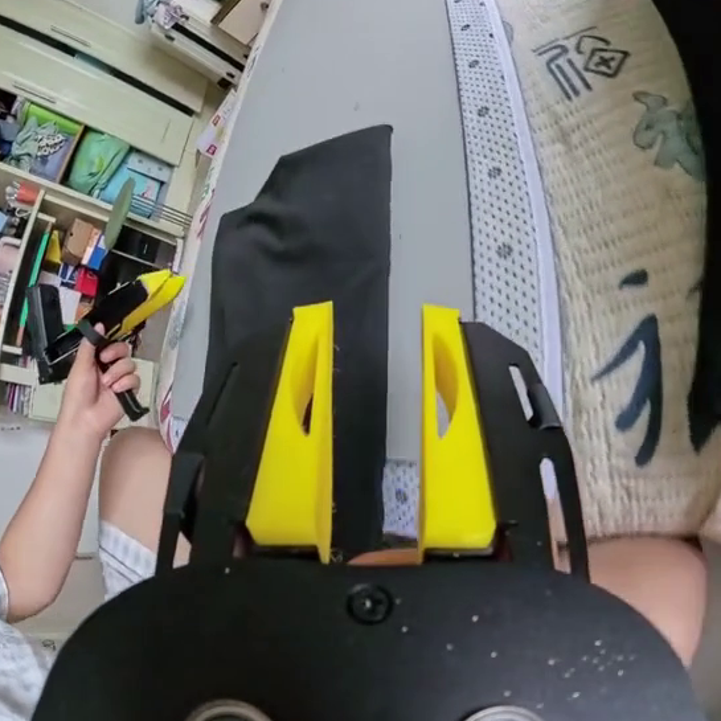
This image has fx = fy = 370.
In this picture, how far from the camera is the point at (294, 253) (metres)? 0.33 m.
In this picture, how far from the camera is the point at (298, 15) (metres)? 0.54 m.
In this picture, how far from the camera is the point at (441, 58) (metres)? 0.27 m.
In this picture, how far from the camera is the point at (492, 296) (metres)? 0.22 m.
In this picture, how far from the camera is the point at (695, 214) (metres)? 0.14 m.
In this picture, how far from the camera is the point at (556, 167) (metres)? 0.21 m.
